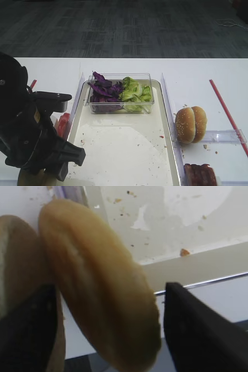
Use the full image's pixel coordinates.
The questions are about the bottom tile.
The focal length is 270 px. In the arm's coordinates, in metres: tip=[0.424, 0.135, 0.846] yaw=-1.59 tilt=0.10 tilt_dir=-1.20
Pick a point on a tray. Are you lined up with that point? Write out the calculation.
Tray: pixel (220, 255)
Going straight down, the gripper lands at: (111, 303)
Gap right in the image ≈ 0.082 m
Gap up in the image ≈ -0.006 m, ignoring height (the point only appears above the landing spot because of the viewpoint)
Image right, in the arm's axes = (cos(yaw), sin(yaw)) = (cos(-1.59), sin(-1.59)) = (-0.019, -1.000)
Image up, in the arm's axes = (-sin(yaw), cos(yaw)) = (1.000, -0.019)
Move = gap right × image right + gap up × image up = 0.082 × (-0.019, -1.000) + (-0.006) × (1.000, -0.019) = (-0.008, -0.082) m
Goal = tip + move = (0.424, 0.135) + (-0.008, -0.082) = (0.416, 0.053) m
Length of the move = √((-0.008)² + (-0.082)²) = 0.082 m
Lined up (within 0.02 m)? 0.082 ≥ 0.02, so no
